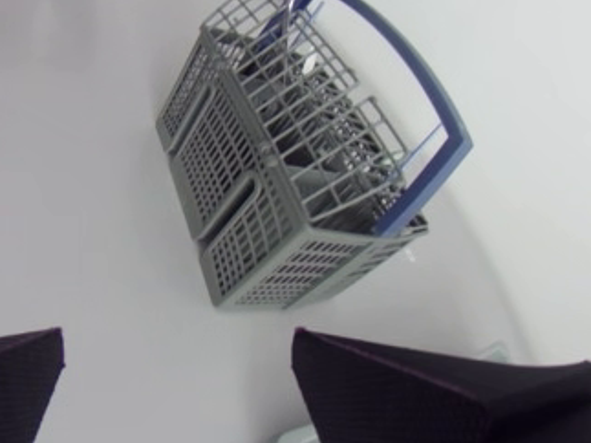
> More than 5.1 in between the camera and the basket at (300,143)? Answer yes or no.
yes
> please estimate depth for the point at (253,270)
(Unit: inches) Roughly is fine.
The distance from the camera to the point at (253,270) is 11 in.
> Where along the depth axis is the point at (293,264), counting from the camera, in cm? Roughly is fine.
The point at (293,264) has a depth from the camera of 28 cm.
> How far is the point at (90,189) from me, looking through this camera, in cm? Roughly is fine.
In this image, the depth of the point at (90,189) is roughly 30 cm.
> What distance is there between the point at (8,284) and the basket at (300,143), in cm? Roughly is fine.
The distance separating the point at (8,284) and the basket at (300,143) is roughly 22 cm.
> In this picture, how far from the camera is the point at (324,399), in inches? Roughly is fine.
From the viewpoint of this photo, the point at (324,399) is 4 in away.
